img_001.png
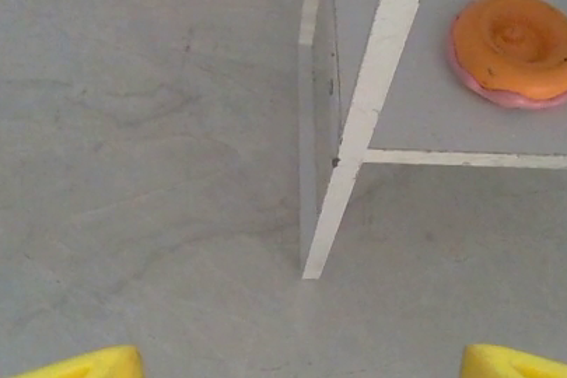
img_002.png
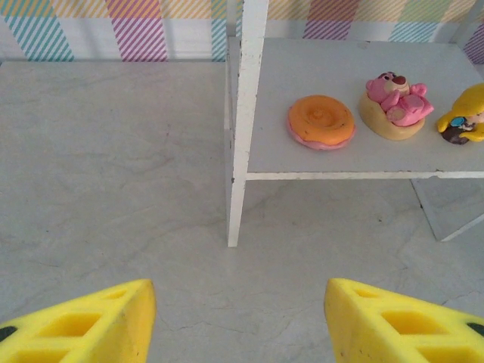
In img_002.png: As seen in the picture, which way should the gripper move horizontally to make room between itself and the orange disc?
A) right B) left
B) left
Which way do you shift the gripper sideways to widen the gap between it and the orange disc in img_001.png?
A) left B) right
A) left
